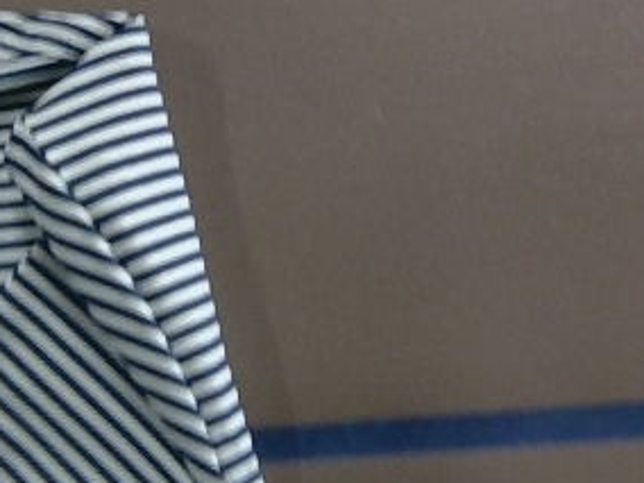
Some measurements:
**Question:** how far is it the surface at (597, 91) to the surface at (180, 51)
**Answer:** 12.2cm

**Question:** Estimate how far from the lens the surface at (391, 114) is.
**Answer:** 30.7cm

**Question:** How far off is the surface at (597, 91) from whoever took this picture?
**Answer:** 30.3cm

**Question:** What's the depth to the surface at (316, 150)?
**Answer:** 30.7cm

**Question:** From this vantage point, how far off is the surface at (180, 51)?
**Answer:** 31.3cm

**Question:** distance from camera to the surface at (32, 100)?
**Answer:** 30.9cm

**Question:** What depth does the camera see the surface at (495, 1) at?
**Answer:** 30.8cm

